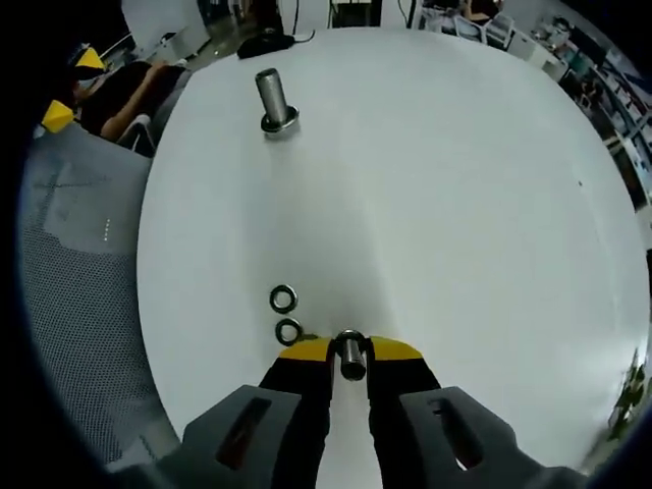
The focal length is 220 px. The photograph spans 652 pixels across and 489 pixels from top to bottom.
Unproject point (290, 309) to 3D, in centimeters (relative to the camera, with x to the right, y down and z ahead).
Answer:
(-3.4, 4.3, 13.4)

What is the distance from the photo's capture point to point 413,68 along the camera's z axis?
21.8cm

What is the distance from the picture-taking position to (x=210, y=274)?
0.14m

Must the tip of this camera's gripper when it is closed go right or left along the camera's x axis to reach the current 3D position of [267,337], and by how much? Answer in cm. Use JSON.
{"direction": "left", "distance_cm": 6.2}

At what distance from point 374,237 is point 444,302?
0.07 metres

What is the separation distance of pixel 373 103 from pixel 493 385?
0.933 ft

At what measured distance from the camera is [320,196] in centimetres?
15.7

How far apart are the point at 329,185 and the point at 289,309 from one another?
94 millimetres

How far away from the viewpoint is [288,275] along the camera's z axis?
0.461ft

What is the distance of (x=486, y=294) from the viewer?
132 millimetres

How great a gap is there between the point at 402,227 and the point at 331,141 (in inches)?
3.85

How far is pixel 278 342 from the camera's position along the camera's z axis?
0.418 feet

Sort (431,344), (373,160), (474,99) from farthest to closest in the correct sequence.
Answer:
(474,99)
(373,160)
(431,344)

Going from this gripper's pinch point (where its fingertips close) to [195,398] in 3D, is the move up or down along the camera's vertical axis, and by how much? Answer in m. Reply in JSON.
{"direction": "down", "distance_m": 0.074}

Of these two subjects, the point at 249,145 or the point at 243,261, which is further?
the point at 249,145

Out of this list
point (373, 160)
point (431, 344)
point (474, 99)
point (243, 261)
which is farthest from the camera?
point (474, 99)

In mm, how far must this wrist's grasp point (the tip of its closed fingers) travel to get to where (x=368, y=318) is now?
10

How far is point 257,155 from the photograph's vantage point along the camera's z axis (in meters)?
0.17

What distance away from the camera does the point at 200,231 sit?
6.01 inches

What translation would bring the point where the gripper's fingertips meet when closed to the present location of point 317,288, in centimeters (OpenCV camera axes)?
(-2.8, -2.6, 1.0)

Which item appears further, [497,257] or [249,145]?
[249,145]

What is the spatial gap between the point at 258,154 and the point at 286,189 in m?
0.05

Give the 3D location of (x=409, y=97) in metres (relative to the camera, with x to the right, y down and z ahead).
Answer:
(0.075, -0.165, 0.194)

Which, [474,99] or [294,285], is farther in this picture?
[474,99]

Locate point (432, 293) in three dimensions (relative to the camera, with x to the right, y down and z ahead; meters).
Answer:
(0.061, 0.034, 0.134)

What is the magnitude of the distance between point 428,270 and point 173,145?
1.040 feet

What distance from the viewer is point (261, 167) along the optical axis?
0.17 meters
